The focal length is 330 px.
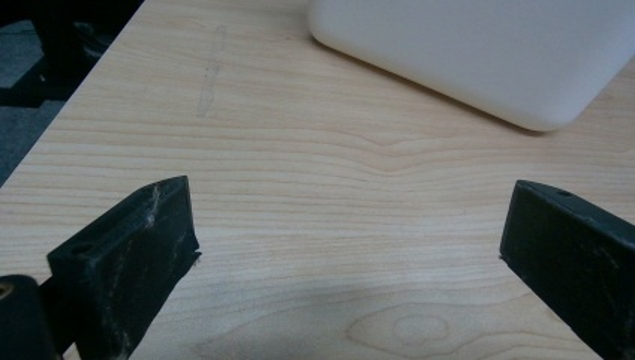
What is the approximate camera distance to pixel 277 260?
5.88 inches

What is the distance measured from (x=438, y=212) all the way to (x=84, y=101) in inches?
9.02

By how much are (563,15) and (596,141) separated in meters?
0.13

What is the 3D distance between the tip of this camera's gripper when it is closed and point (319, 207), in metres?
0.06

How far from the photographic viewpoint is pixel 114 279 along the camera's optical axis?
5.8 cm

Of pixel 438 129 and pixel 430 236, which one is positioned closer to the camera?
pixel 430 236

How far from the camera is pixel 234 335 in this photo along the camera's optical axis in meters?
0.12

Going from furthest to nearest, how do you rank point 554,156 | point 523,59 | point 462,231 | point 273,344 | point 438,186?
point 554,156
point 523,59
point 438,186
point 462,231
point 273,344

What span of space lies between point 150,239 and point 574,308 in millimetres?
93

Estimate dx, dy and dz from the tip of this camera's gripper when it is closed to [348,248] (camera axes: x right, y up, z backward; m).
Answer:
(0.005, -0.026, -0.046)

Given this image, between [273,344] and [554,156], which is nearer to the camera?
[273,344]

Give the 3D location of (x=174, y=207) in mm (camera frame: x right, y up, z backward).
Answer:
(-35, -7, -79)

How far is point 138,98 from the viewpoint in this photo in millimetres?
216

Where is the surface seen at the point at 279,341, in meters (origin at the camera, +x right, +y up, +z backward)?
(-0.015, -0.062, -0.125)

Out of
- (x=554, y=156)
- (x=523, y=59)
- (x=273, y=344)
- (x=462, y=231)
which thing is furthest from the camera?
(x=554, y=156)

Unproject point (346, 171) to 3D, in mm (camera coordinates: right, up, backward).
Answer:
(18, 5, -197)

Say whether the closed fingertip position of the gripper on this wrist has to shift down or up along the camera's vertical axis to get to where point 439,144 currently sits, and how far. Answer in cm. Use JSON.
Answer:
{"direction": "up", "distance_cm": 3.3}

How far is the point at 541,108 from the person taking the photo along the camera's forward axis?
236 millimetres

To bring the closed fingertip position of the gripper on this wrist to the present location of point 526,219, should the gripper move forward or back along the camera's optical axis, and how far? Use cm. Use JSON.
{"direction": "back", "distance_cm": 3.0}

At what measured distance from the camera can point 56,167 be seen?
16.6cm

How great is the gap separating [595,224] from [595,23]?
7.76 inches

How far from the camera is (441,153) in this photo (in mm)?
224

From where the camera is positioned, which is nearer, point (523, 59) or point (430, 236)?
point (430, 236)

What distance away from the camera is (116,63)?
241mm

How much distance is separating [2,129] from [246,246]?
120.5cm

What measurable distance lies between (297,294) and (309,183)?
0.07 meters

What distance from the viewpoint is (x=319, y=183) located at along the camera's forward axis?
187mm
